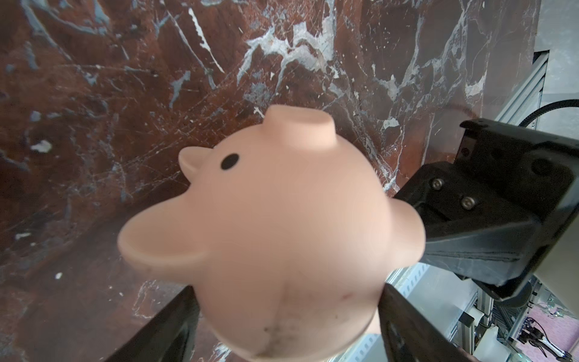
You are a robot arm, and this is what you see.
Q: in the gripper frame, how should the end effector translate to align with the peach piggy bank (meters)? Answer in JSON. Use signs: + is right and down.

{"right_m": -0.001, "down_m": -0.045}

